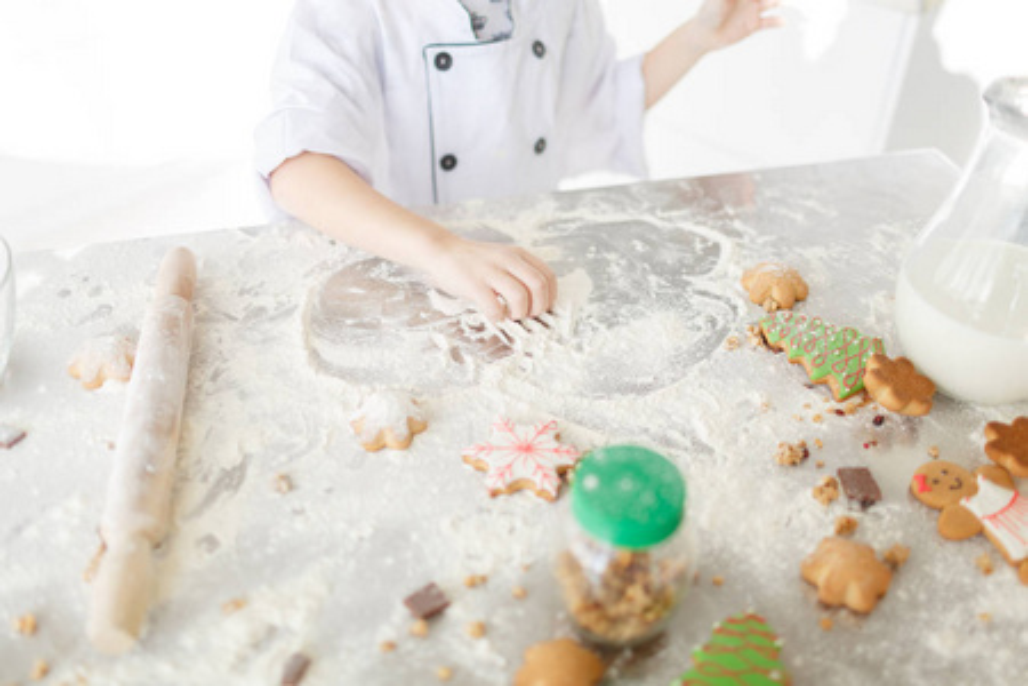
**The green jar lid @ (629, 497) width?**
Just about 6.7 cm.

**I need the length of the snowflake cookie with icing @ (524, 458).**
close to 8.3 cm

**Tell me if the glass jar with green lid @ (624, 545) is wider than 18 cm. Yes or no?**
No

